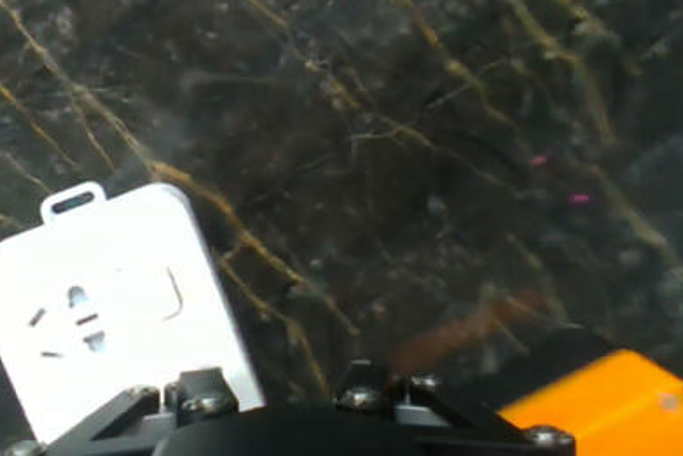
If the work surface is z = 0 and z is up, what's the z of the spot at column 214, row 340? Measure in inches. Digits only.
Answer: 1.1
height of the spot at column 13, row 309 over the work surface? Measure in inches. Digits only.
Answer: 1.1
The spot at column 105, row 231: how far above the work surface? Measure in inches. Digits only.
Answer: 1.1
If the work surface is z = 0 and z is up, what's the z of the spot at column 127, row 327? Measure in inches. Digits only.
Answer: 1.1
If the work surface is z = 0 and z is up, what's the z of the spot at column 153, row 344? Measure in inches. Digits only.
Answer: 1.1
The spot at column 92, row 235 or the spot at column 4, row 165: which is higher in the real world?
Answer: spot at column 92, row 235
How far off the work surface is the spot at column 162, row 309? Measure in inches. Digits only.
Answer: 1.1
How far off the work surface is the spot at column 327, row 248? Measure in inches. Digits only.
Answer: 0.0
